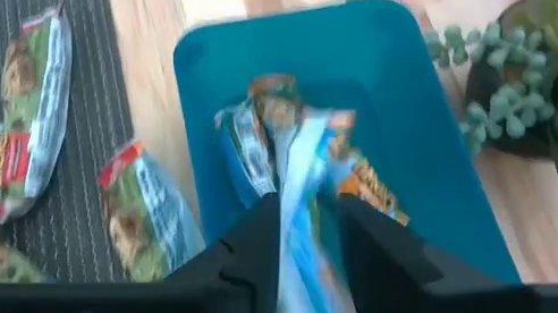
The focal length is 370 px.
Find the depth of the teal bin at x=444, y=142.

The camera sees the teal bin at x=444, y=142 at a depth of 18.6 cm.

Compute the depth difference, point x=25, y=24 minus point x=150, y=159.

The additional distance from the camera to point x=25, y=24, beyond point x=150, y=159, is 3.7 cm.

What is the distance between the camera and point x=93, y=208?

Relative to the camera, point x=93, y=208 sits at a depth of 21.9 cm.

